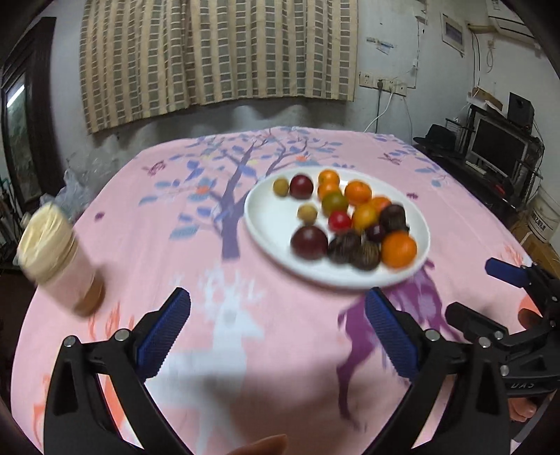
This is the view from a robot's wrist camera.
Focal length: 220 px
width of the dark fruit seen at <310, 242> less than 2 centimeters?
1: No
2: Yes
1
Hey, how would you shift the white plate seen at <271, 220> so it ends up where the dark fruit seen at <310, 242> is? Use the camera's left/right, up/down and forward/back.
1: 4 centimeters right, 3 centimeters up, 7 centimeters back
2: 4 centimeters left, 3 centimeters up, 7 centimeters back
3: 4 centimeters right, 3 centimeters down, 7 centimeters back
4: 4 centimeters left, 3 centimeters down, 7 centimeters back
3
